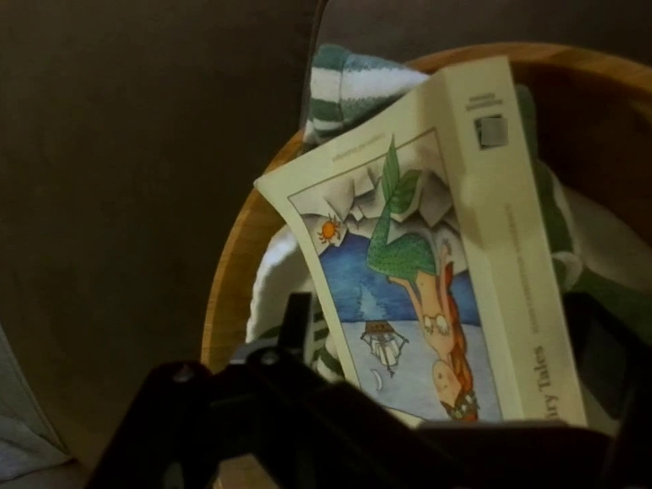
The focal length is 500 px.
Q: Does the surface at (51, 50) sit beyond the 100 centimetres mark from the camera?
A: no
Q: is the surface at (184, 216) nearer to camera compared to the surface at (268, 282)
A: no
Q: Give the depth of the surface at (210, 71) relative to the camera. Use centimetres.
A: approx. 42.9 centimetres
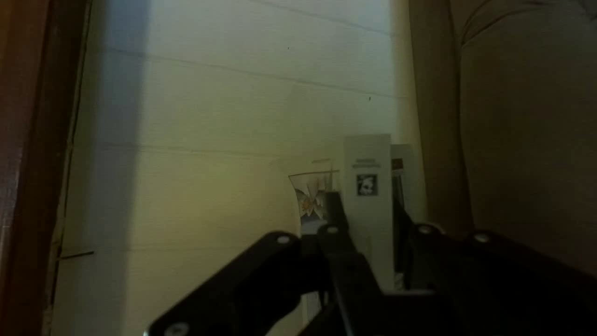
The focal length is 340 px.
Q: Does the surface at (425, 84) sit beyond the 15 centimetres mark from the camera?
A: yes
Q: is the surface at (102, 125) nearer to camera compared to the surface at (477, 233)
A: no
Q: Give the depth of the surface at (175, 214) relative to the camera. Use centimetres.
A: approx. 28.4 centimetres
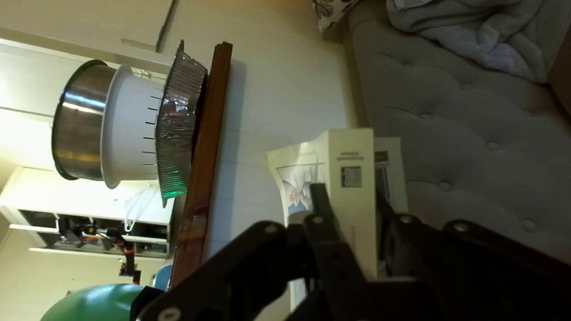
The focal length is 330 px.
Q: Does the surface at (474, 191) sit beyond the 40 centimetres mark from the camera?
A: yes
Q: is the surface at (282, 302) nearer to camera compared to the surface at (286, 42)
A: yes
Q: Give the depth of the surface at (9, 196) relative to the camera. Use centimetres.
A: approx. 262.0 centimetres
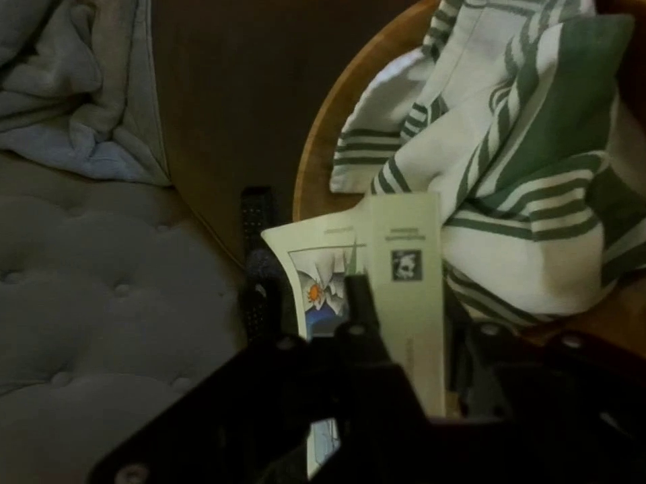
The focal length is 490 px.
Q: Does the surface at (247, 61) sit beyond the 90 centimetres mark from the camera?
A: no
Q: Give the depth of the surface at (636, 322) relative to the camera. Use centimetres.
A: approx. 28.5 centimetres
